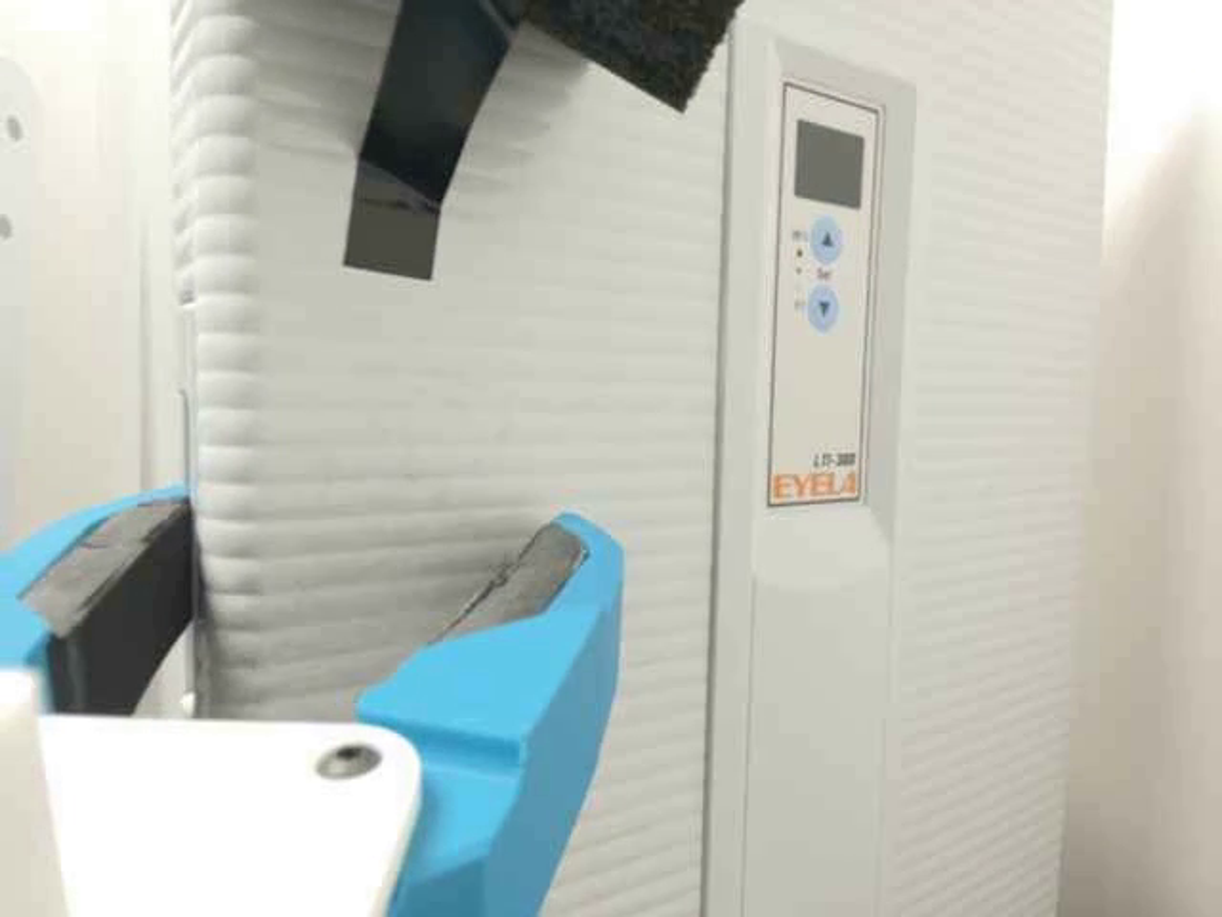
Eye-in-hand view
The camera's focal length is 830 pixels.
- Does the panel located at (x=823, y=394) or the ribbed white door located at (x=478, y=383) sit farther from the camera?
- the panel
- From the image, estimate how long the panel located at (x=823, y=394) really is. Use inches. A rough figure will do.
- 4 in
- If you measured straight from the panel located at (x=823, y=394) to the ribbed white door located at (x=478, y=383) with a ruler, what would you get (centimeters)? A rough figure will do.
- 10 cm
